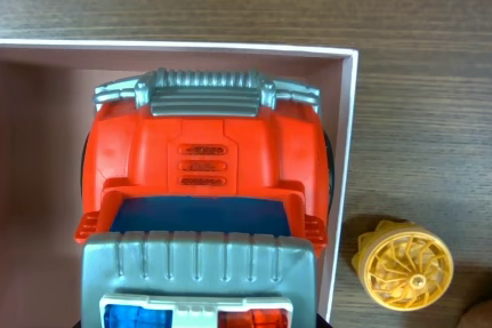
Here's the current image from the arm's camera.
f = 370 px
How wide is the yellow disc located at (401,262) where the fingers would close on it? 50 mm.
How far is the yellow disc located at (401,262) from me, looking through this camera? 214 mm.
